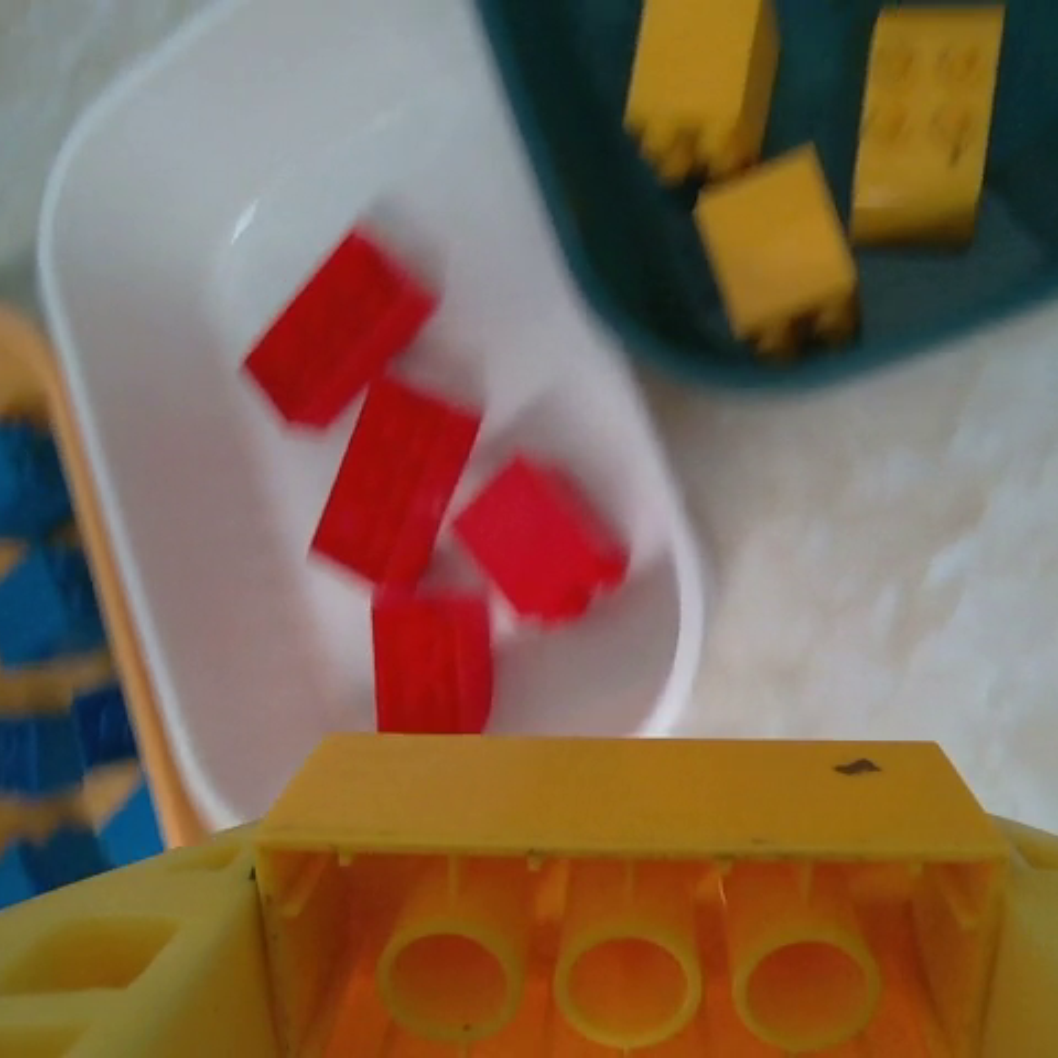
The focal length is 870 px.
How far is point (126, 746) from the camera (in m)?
0.306
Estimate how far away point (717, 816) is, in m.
0.076
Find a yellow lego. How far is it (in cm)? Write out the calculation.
Position in the image: (933, 71)
Opposite edges: (861, 117), (988, 132)
Size in pixels = √((988 − 861)² + (132 − 117)²) = 128 px
True size ≈ 3.2 cm
Depth = focal length × true size ÷ size in pixels = 870 × 3.2 ÷ 128 = 21.8 cm
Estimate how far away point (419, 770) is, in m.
0.083
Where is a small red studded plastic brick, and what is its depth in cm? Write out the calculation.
Position in the image: (364, 307)
Opposite edges: (275, 406), (400, 264)
Size in pixels = √((400 − 275)² + (406 − 264)²) = 189 px
True size ≈ 6.5 cm
Depth = focal length × true size ÷ size in pixels = 870 × 6.5 ÷ 189 = 29.9 cm
